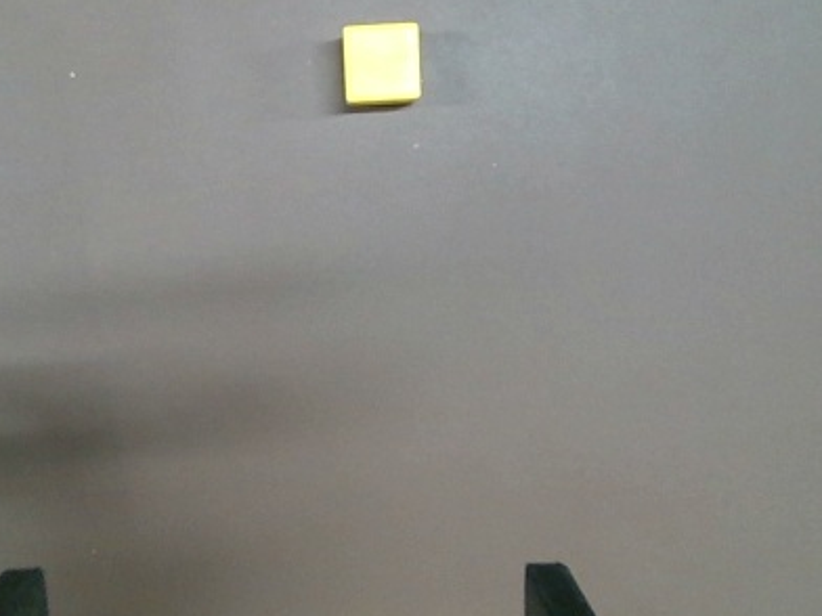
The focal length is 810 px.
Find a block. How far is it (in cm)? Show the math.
Position in the image: (380, 61)
Edge pixels: (380, 24), (383, 106)
Size in the image = sqrt((383 - 380)^2 + (106 - 24)^2) = 82 px
Real size ≈ 5.4 cm
Distance from the camera = focal length * real size / size in the image = 810 * 5.4 / 82 = 53.3 cm
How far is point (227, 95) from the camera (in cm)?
59.3
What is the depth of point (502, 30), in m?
0.582
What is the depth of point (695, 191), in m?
0.598
